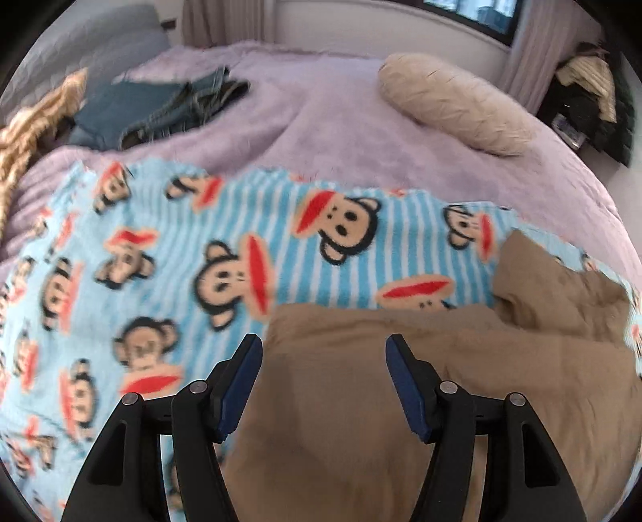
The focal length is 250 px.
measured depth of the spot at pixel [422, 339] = 0.163 metres
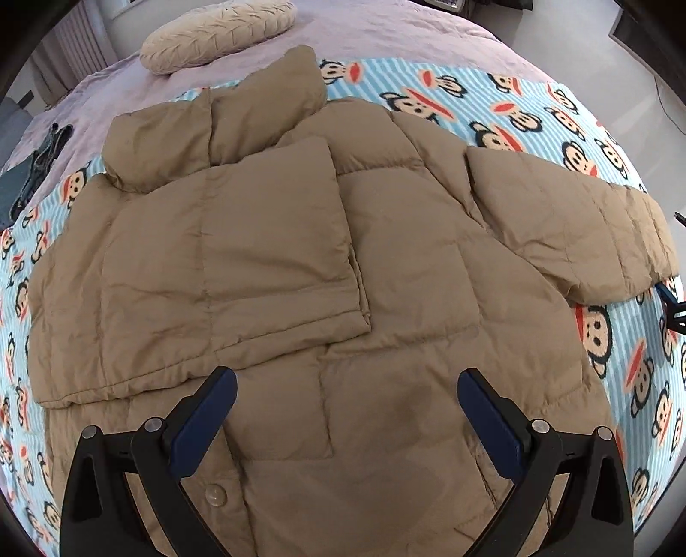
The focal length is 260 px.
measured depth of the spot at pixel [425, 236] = 0.160 metres
